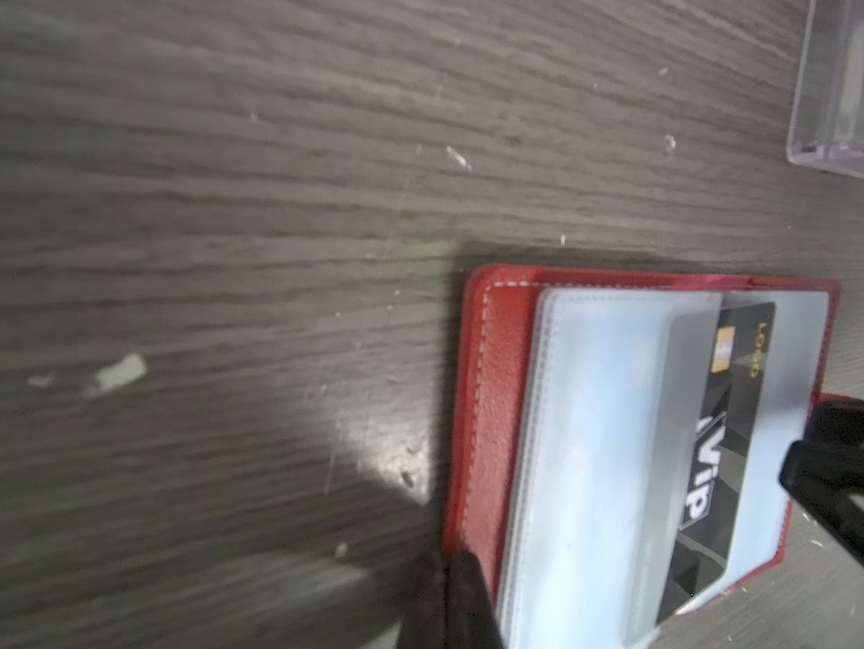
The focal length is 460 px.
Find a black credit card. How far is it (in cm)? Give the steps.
Pixel: (724, 429)
Edges: (691, 598), (749, 305)
Apparent size = sqrt((749 - 691)^2 + (598 - 305)^2) = 299 px
Physical size: about 8.2 cm
Depth = focal length * physical size / apparent size = 460 * 8.2 / 299 = 12.6 cm
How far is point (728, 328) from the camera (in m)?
0.120
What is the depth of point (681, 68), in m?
0.106
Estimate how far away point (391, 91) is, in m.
0.074
